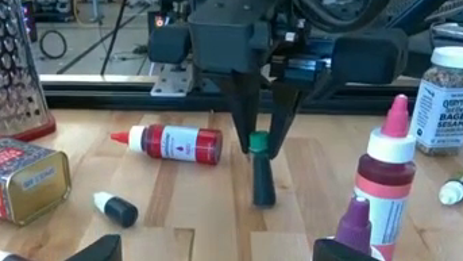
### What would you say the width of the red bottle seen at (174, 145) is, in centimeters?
I'd say 3.5 centimeters.

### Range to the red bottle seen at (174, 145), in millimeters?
About 449 millimeters.

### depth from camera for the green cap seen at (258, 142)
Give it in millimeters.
Its depth is about 357 millimeters.

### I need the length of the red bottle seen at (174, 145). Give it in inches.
Roughly 4.9 inches.

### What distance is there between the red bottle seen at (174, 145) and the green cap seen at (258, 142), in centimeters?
Looks like 11.5 centimeters.

